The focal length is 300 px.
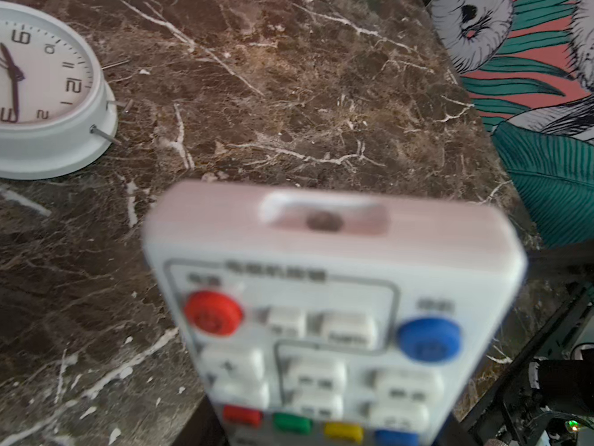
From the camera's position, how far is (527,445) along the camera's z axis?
14.81 inches

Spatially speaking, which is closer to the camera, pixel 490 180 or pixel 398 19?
pixel 490 180

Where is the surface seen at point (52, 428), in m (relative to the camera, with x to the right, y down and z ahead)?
(-0.156, 0.123, 0.212)

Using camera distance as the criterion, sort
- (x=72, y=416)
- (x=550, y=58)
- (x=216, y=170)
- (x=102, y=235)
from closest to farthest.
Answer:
(x=72, y=416)
(x=102, y=235)
(x=216, y=170)
(x=550, y=58)

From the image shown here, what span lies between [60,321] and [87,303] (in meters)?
0.018

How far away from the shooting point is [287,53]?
0.417m

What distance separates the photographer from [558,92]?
55.5cm

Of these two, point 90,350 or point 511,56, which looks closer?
point 90,350

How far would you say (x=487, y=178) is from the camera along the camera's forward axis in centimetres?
55.7

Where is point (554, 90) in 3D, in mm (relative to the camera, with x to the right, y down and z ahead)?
(525, -253, 561)

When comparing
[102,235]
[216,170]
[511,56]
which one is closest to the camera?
[102,235]

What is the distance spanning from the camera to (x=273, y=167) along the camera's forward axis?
347mm

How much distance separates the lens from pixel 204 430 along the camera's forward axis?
2.97 inches

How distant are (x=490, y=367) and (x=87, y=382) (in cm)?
45.4

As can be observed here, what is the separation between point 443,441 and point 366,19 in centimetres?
63.1

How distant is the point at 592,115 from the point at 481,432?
0.730m

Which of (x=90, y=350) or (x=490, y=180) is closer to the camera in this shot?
(x=90, y=350)

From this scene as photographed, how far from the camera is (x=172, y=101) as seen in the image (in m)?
0.317

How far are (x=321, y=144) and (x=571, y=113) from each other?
1.793 feet

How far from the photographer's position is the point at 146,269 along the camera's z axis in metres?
0.262

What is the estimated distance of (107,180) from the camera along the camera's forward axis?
0.269 meters

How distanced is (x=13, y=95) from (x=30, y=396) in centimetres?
18.7

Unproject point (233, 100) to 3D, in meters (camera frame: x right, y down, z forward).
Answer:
(-0.073, -0.133, 0.351)
